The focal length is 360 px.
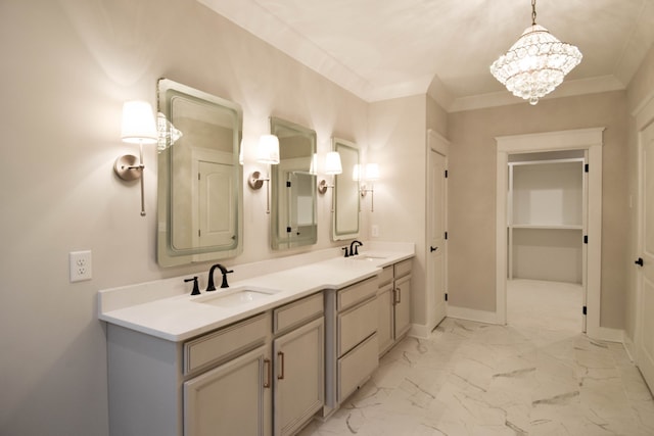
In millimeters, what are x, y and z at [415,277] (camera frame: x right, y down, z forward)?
(936, 628, 3803)

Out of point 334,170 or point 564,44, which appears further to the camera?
point 334,170

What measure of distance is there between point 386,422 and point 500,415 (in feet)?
2.50

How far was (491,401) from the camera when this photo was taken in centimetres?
252

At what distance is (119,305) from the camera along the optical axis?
1646 mm

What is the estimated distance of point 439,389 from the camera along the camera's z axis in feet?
8.80

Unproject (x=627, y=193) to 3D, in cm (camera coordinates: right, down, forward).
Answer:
(299, -24, 356)

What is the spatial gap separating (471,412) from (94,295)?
7.68 ft

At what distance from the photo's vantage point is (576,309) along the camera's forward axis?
476 centimetres

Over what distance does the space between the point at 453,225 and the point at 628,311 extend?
185cm

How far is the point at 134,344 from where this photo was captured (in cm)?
150

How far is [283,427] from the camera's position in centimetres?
188

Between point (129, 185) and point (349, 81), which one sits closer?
point (129, 185)

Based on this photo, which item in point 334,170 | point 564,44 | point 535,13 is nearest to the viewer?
point 564,44

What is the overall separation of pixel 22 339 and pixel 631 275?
4451mm

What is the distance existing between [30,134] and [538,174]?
24.2 feet

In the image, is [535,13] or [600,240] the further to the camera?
[600,240]

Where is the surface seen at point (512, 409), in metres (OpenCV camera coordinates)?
(1.25, 1.29, 2.41)

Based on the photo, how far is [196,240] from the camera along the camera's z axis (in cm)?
202

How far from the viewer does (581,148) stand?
12.5 feet

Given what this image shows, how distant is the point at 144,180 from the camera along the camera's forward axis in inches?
69.9

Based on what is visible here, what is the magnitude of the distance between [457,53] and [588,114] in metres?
1.77

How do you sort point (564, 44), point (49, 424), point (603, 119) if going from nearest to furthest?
point (49, 424)
point (564, 44)
point (603, 119)
